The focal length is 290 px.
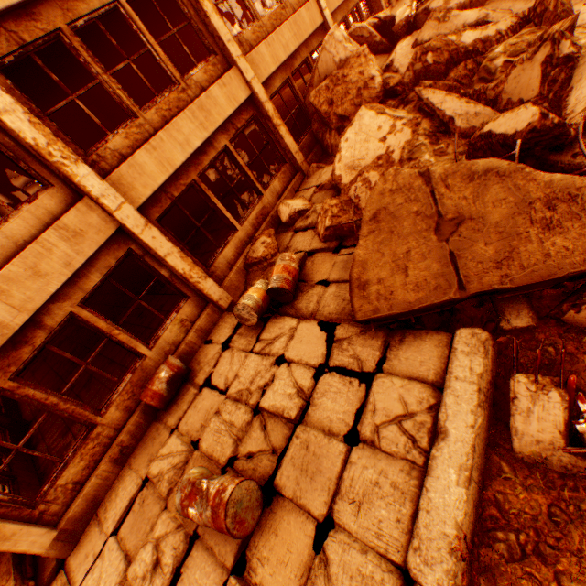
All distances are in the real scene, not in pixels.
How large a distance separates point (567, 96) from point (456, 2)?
17.8 feet

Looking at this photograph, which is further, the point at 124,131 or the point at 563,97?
the point at 124,131

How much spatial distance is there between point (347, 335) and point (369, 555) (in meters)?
2.46

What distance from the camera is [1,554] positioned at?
5.00 meters

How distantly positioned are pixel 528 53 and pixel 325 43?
16.9ft

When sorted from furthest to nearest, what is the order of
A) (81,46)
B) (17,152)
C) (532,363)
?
(81,46) > (17,152) > (532,363)

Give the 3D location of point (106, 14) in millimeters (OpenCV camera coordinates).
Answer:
(-3445, -5156, 5418)

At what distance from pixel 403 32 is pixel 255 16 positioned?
15.1 ft

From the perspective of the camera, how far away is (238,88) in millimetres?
7316

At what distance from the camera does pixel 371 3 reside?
495 inches

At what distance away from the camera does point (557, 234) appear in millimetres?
2971

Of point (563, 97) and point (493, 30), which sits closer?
point (563, 97)

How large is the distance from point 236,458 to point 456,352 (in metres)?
3.24

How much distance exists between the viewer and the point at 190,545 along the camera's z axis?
3721 mm

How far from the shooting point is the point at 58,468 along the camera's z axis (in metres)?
4.91

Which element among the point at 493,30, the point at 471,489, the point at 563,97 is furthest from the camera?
the point at 493,30

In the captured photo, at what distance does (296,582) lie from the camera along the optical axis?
2.87 meters

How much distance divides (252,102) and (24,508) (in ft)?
31.3

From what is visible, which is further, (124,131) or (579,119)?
(124,131)

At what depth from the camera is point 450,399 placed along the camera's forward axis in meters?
3.05

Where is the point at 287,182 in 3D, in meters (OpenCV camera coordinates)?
(-0.18, -3.30, 8.76)

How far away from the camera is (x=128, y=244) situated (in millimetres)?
5617

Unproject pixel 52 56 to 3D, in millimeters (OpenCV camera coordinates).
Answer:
(-5922, -5831, 7219)
